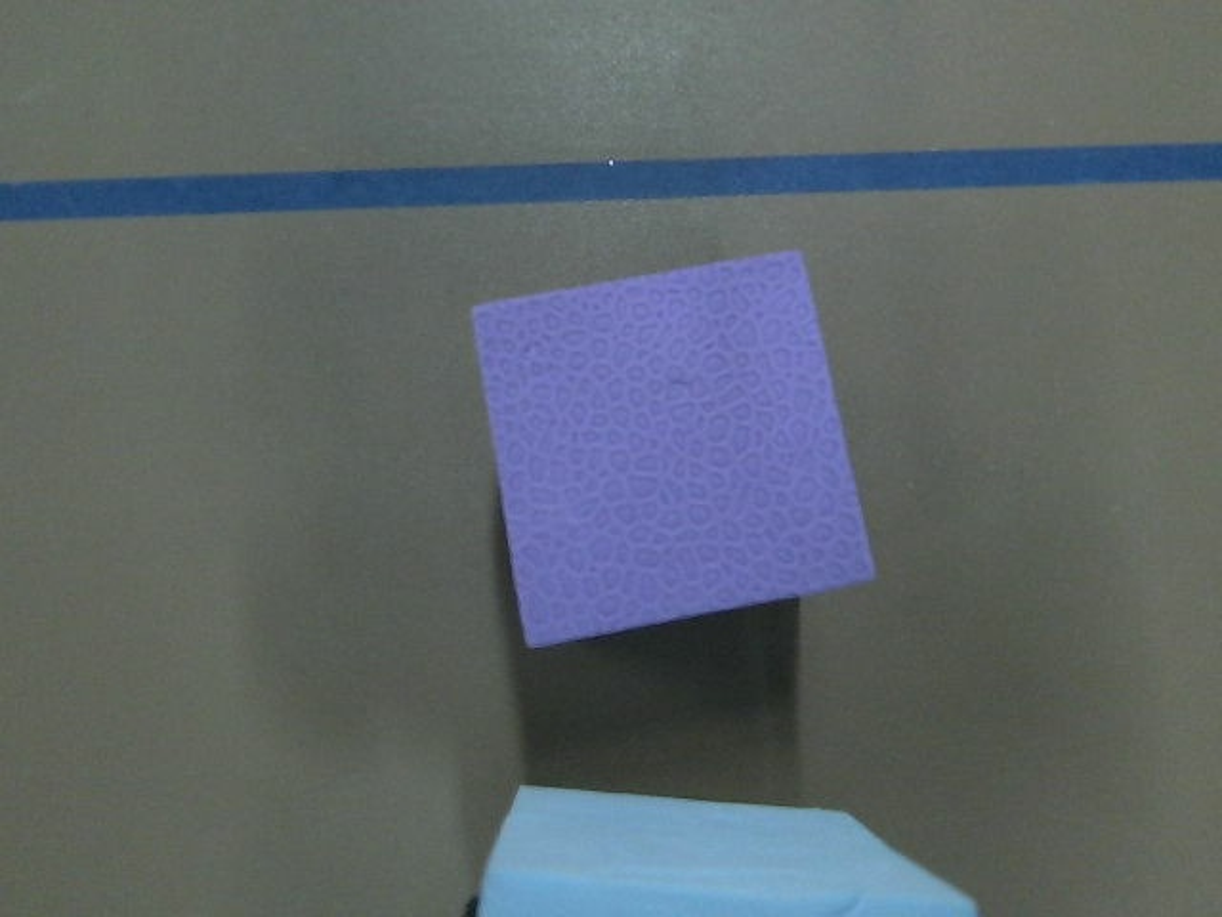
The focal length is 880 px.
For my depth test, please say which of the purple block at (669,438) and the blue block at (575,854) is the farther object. the purple block
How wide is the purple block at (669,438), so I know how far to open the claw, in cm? 6.0 cm
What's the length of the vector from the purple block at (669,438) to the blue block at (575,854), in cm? 6.8 cm
